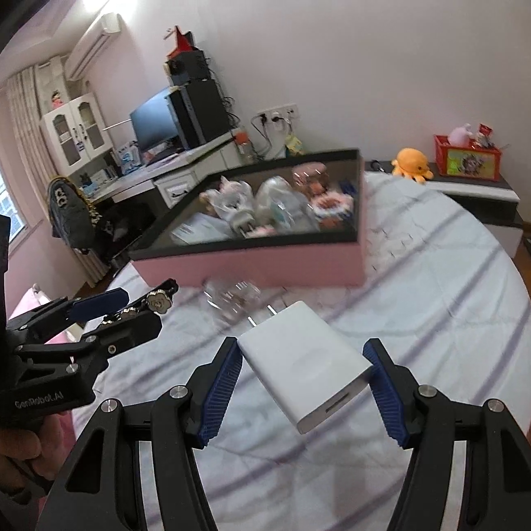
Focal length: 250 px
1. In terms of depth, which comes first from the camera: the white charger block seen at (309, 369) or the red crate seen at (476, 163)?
white charger block
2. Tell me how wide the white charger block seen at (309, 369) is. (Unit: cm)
3.7
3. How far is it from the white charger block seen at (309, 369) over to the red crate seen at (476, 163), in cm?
127.2
